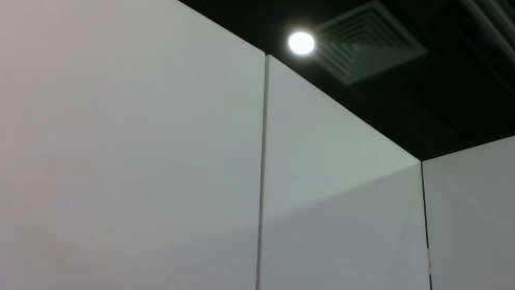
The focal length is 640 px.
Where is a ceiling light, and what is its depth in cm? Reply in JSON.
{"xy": [299, 41], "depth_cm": 348.0}
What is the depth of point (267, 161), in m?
0.78
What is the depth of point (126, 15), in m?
0.66
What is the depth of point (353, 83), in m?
3.96
